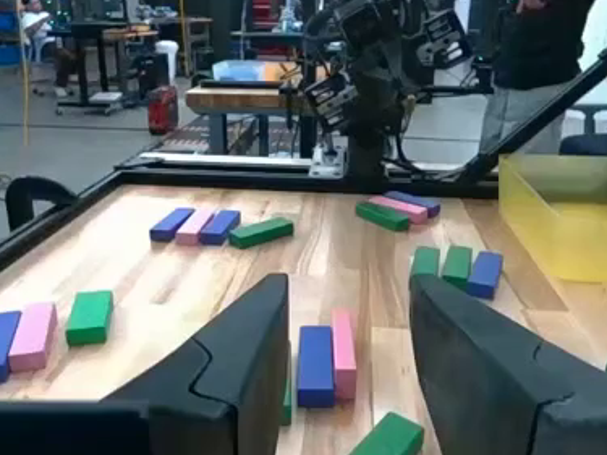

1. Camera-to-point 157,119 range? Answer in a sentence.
Along the camera's viewing axis, point 157,119 is 4.881 m out.
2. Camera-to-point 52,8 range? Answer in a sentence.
In this image, the depth of point 52,8 is roughly 4.960 m.
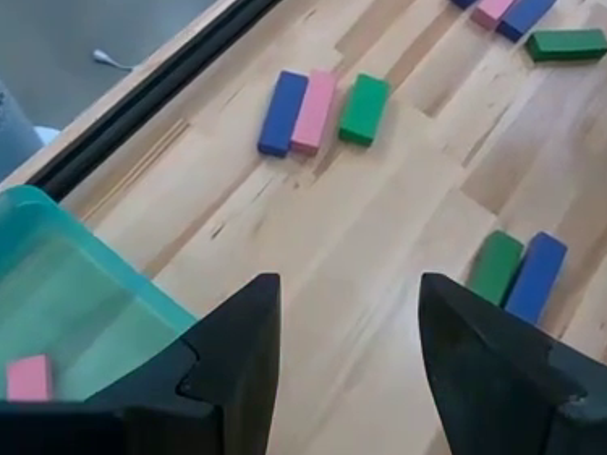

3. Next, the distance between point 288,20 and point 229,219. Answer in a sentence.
The Euclidean distance from point 288,20 to point 229,219 measures 0.207 m.
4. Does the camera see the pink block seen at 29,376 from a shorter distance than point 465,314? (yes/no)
no
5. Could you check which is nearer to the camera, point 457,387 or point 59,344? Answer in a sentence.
Between point 457,387 and point 59,344, the lens is nearest to point 457,387.
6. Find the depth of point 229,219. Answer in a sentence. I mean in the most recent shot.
The camera is separated from point 229,219 by 0.407 m.
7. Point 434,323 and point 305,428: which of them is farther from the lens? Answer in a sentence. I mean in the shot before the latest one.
Measured from the camera, the farther of point 434,323 and point 305,428 is point 305,428.
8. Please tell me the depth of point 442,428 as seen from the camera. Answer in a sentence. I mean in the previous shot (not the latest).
From the lens, point 442,428 is about 0.089 m away.
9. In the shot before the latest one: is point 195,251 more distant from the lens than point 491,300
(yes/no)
yes
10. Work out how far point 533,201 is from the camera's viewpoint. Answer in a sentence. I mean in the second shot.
Point 533,201 sits 0.438 m from the camera.
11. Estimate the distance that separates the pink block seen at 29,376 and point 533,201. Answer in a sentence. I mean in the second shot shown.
The distance of the pink block seen at 29,376 from point 533,201 is about 0.399 m.
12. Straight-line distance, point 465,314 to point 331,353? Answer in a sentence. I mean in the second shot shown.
Taking depth into account, point 465,314 and point 331,353 are 0.302 m apart.
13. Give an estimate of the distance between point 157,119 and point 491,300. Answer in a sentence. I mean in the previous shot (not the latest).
The distance of point 157,119 from point 491,300 is about 4.783 m.
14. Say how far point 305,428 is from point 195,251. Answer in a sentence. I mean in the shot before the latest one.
As the crow flies, point 305,428 to point 195,251 is 0.284 m.
